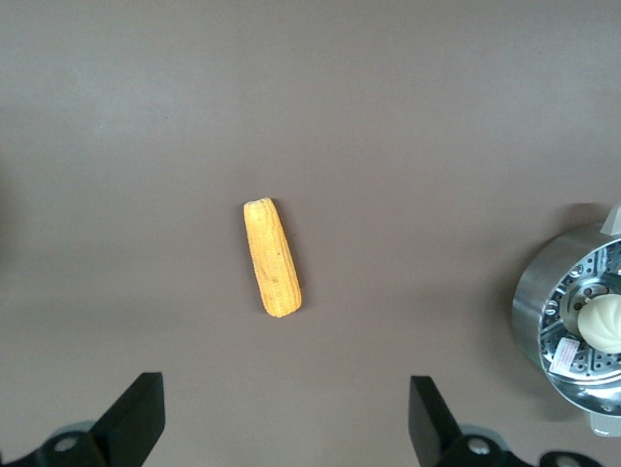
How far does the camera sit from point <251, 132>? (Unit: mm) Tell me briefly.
538 mm.
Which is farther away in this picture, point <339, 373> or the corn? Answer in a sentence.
Point <339, 373> sits farther back.
